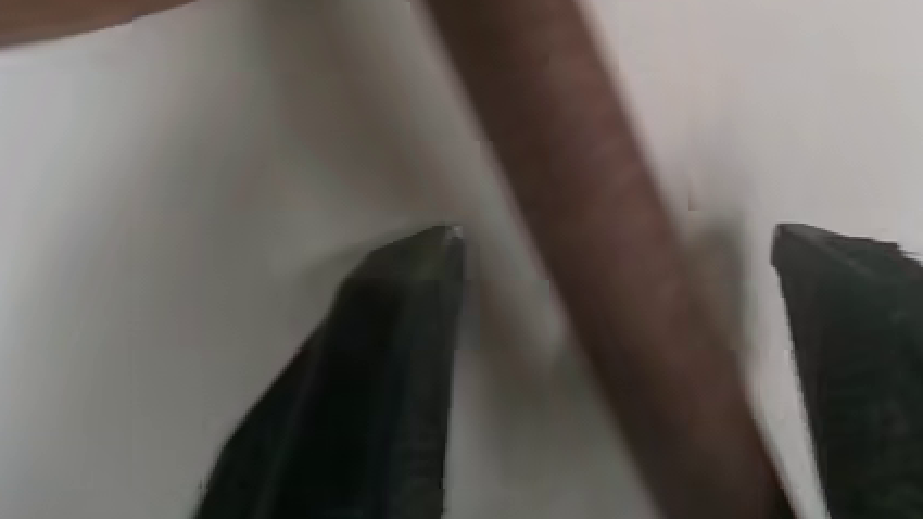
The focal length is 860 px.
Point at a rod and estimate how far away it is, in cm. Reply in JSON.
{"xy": [572, 220], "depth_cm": 7.7}
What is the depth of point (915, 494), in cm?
6.9
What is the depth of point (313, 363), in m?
0.074
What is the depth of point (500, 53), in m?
0.073
